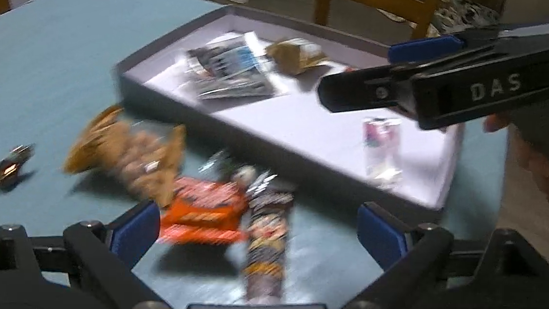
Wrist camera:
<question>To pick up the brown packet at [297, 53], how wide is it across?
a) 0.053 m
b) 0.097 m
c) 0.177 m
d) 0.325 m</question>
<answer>a</answer>
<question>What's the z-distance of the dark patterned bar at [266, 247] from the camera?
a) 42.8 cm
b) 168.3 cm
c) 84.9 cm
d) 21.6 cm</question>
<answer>d</answer>
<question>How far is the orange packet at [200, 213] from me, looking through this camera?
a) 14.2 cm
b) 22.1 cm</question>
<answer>b</answer>
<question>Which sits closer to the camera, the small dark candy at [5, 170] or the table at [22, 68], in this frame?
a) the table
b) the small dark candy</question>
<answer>b</answer>
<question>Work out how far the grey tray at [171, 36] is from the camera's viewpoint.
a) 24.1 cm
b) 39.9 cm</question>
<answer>b</answer>
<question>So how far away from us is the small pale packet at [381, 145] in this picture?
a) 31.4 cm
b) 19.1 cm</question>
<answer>a</answer>
